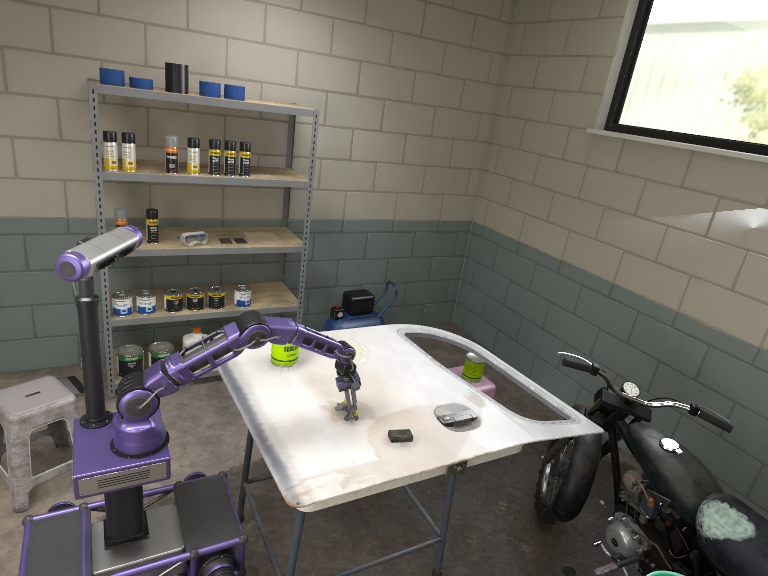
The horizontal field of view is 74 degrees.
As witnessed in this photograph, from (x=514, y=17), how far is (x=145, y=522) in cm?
405.7

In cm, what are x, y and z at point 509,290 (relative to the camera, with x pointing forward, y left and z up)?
(416.3, -102.1, -2.0)

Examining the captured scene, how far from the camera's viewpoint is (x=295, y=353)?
6.889 feet

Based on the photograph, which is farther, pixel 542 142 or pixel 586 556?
pixel 542 142

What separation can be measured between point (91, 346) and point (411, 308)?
3303 millimetres

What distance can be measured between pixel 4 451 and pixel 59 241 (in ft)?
4.044

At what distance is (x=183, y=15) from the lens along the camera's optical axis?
293.3 cm

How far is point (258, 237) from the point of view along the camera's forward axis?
337.5 centimetres

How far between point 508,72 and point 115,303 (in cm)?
328.0

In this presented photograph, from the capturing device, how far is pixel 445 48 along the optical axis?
3.779m

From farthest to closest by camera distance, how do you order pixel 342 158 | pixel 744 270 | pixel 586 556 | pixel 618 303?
1. pixel 342 158
2. pixel 618 303
3. pixel 744 270
4. pixel 586 556

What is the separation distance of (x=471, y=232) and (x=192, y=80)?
2538 millimetres

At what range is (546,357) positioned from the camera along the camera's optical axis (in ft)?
12.659

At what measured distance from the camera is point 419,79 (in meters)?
3.773

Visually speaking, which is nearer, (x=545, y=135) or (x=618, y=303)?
(x=618, y=303)

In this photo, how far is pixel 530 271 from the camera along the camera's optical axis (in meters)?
3.951

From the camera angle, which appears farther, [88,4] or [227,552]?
[88,4]

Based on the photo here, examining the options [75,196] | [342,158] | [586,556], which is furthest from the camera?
[342,158]

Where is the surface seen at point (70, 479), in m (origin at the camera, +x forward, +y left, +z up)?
(2.488, 1.524, -0.931)

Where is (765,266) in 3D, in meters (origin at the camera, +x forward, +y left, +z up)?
(2.557, -1.906, 0.107)

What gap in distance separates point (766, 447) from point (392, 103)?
3.084 meters

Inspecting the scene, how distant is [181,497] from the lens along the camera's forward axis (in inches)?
68.59

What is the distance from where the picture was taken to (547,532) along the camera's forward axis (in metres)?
2.586
